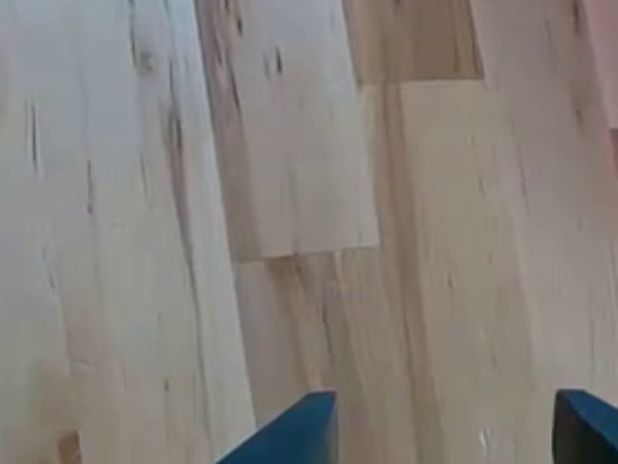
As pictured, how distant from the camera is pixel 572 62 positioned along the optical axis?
9.52 inches

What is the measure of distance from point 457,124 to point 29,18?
0.12m

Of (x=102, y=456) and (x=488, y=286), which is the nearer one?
(x=102, y=456)

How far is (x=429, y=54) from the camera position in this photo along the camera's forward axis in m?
0.23

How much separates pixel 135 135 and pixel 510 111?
0.12 metres

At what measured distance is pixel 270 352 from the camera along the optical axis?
0.20 m

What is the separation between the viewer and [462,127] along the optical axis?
227 mm

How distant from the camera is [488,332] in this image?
0.21 metres

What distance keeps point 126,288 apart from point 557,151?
0.14m

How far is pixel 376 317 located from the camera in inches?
8.15

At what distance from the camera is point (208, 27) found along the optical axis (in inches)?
8.44

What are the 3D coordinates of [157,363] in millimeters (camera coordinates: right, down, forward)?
(-39, 35, 191)

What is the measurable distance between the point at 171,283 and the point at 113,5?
0.08 meters

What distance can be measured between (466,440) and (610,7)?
16.0cm

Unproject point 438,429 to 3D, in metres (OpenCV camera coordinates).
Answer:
(0.038, 0.058, 0.204)

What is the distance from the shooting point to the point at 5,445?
17.9 centimetres

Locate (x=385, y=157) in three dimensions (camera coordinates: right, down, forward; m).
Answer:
(0.024, -0.022, 0.218)

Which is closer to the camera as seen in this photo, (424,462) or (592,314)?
(424,462)

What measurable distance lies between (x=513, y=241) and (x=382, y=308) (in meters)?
0.05

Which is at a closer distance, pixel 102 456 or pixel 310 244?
pixel 102 456

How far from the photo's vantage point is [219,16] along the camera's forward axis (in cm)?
21.6
